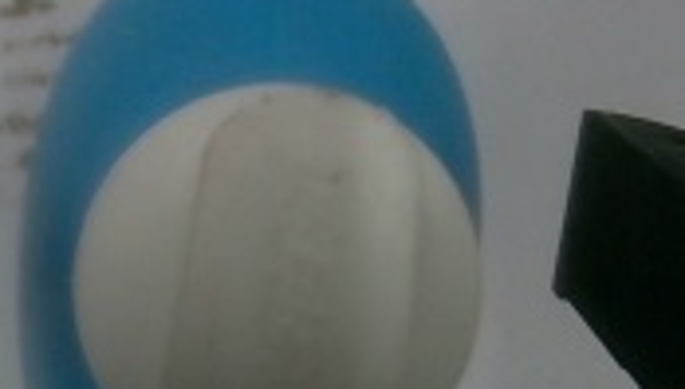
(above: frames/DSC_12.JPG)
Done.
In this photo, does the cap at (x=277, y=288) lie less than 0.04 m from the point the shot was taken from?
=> nope
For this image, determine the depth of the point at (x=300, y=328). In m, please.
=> 0.062 m
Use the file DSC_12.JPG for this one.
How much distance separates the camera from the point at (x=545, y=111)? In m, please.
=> 0.268 m
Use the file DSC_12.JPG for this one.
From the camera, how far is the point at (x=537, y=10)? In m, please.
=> 0.265 m
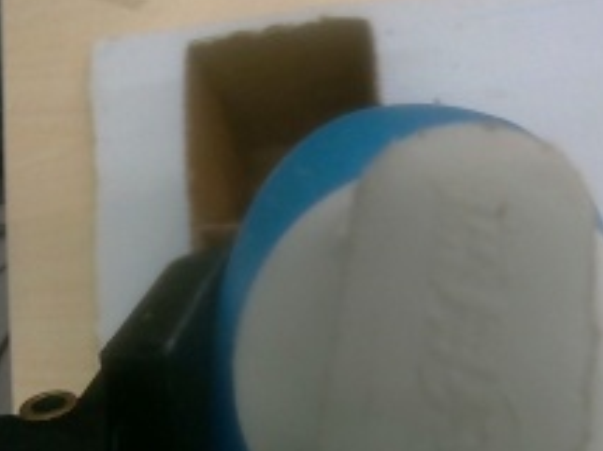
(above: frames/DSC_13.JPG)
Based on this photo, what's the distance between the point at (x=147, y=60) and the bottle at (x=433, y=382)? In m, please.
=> 0.506 m
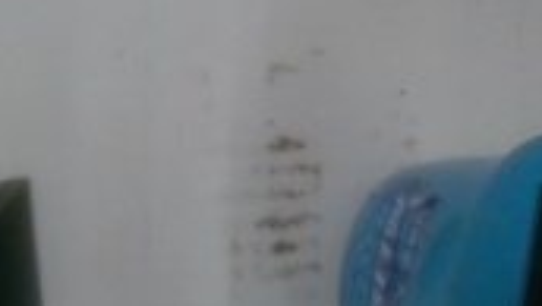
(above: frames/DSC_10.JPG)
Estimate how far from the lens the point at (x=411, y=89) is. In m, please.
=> 0.310 m
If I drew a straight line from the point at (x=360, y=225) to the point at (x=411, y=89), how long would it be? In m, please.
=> 0.065 m
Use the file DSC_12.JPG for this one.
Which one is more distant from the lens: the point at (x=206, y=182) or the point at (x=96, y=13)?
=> the point at (x=96, y=13)
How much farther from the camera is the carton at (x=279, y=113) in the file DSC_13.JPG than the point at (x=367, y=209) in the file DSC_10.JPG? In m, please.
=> 0.120 m
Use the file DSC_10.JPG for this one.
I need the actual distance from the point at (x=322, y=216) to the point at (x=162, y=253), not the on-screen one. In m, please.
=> 0.072 m
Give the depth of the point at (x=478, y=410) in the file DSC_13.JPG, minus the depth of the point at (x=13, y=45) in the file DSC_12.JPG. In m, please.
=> -0.178 m
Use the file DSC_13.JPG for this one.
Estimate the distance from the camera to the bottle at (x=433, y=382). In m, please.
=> 0.060 m
